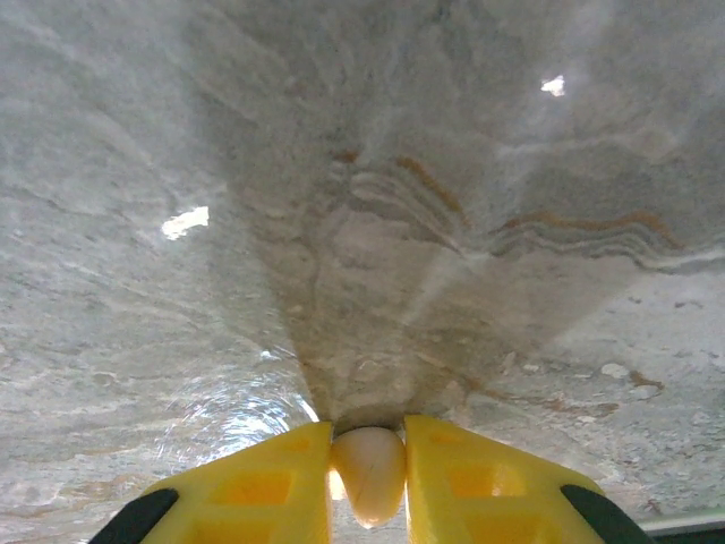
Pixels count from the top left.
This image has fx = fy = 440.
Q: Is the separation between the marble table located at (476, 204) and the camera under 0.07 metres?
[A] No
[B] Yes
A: [B] Yes
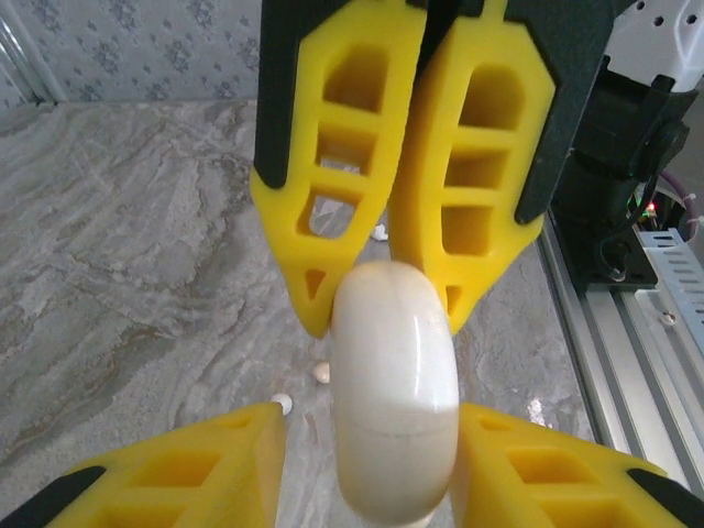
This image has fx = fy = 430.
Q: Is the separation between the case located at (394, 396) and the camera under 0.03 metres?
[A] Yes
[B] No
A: [B] No
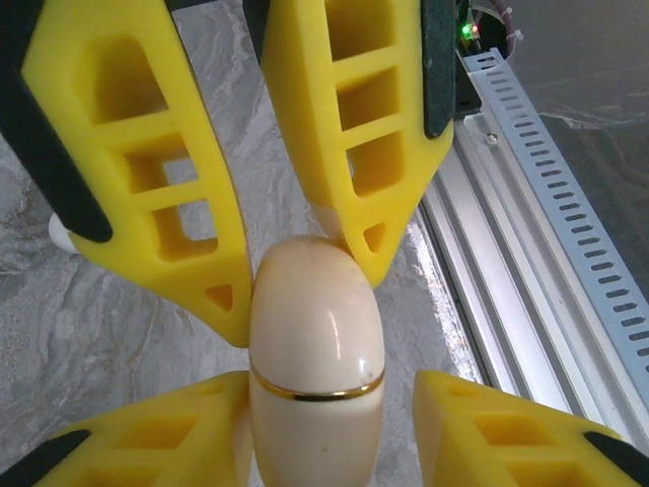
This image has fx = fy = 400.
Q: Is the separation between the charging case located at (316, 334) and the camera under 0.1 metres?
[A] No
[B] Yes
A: [B] Yes
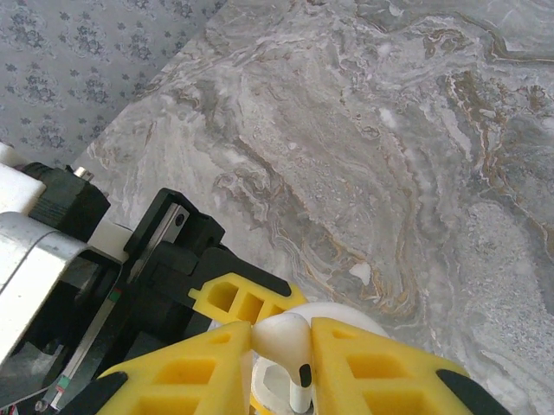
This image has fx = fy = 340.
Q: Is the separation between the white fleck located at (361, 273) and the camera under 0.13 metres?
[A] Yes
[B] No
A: [B] No
